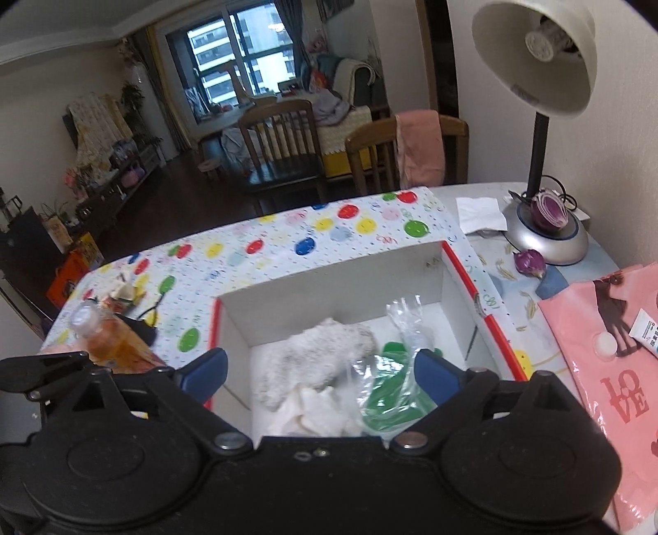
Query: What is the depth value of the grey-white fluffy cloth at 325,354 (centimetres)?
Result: 35.3 centimetres
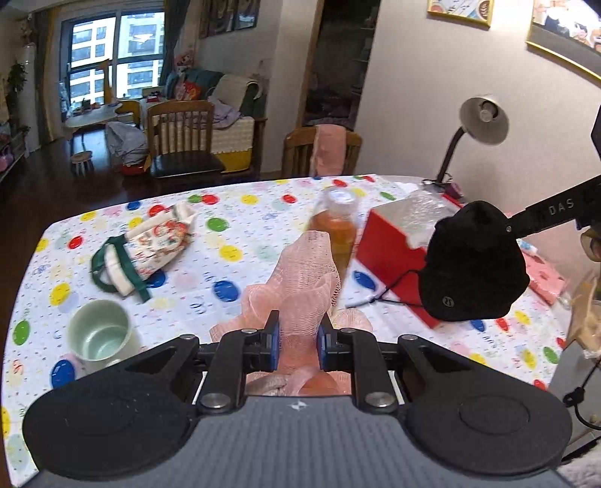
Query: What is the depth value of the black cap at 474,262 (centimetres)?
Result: 21.7 centimetres
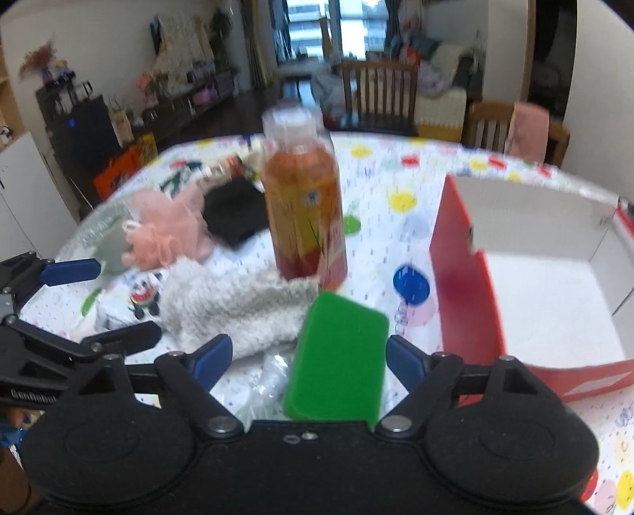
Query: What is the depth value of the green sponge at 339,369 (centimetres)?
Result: 20.9 centimetres
